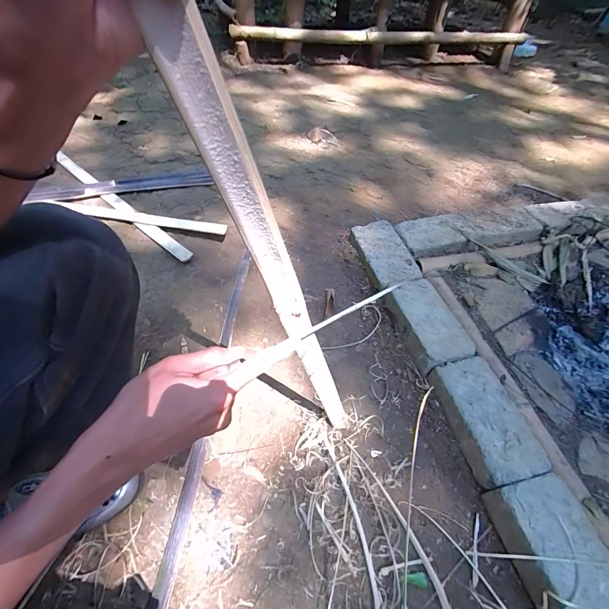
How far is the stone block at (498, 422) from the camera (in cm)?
57.6
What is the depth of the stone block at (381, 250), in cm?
81.4
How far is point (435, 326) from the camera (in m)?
0.671
